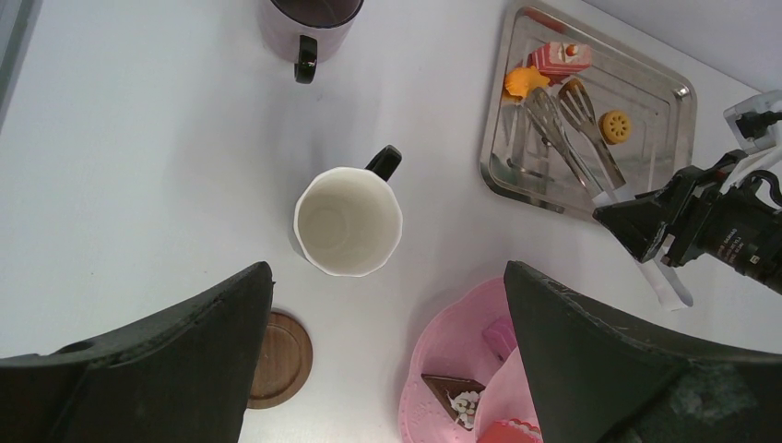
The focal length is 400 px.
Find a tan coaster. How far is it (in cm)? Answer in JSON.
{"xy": [283, 368], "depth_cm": 37.9}
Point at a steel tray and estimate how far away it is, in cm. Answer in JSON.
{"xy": [631, 85], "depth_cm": 56.1}
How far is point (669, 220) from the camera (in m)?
0.35
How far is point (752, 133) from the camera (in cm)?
30.1
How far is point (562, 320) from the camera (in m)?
0.10
